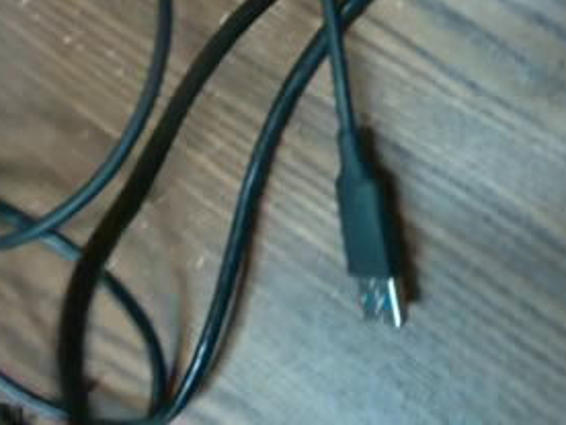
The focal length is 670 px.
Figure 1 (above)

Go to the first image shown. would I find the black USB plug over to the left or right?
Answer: right
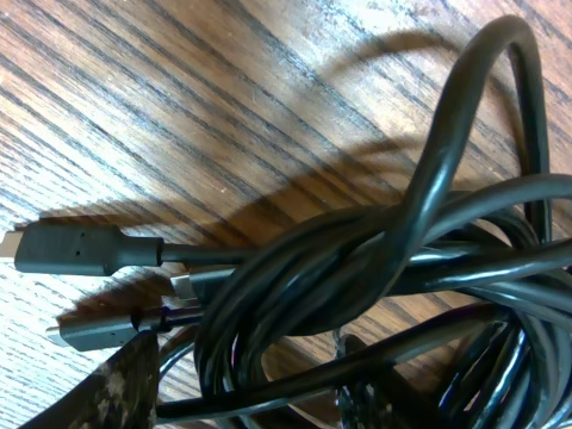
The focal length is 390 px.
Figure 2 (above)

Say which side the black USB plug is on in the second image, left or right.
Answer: left
